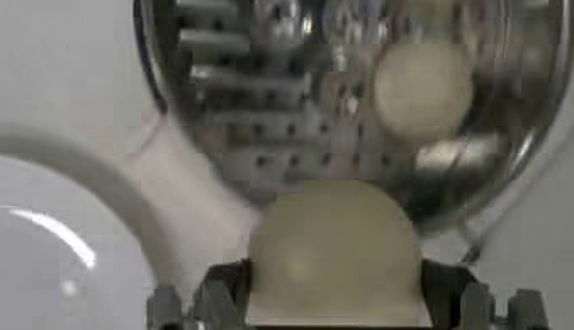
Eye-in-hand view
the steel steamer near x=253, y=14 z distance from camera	0.388 m
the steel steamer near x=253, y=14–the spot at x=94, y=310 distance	0.305 m
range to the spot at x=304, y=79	0.408 m
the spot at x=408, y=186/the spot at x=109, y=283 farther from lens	the spot at x=109, y=283
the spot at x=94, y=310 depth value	0.511 m
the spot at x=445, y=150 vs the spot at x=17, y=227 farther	the spot at x=17, y=227
